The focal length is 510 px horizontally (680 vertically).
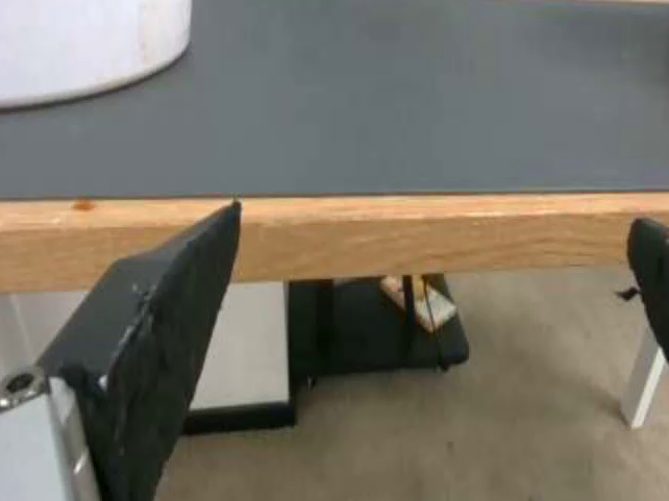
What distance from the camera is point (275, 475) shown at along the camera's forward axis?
42.80 inches

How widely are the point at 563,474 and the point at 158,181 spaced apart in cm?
109.7

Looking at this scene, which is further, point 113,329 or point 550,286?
point 550,286

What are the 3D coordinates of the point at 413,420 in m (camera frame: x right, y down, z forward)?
(0.189, 0.301, 1.186)

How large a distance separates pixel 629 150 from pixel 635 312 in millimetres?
1471

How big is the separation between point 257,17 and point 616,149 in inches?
11.85

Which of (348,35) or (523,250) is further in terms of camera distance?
(348,35)

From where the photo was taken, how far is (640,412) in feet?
3.782

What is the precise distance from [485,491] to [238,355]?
575 mm

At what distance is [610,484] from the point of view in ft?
3.456

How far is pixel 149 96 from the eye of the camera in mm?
307

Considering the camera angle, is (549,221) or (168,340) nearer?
(168,340)

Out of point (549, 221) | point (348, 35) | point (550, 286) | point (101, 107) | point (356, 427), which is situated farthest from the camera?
point (550, 286)

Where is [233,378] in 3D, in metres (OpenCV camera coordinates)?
(-0.216, 0.211, 1.149)

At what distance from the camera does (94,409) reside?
0.081 meters

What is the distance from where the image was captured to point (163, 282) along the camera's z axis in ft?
0.323

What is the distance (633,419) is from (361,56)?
1149 millimetres

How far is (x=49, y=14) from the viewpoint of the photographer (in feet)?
0.873

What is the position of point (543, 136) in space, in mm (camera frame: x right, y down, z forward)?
(120, -49, 277)

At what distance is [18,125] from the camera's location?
274mm

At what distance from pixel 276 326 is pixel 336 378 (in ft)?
0.769

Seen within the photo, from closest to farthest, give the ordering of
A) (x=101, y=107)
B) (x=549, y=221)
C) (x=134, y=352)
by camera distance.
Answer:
(x=134, y=352) < (x=549, y=221) < (x=101, y=107)

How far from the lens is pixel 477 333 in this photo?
1409mm
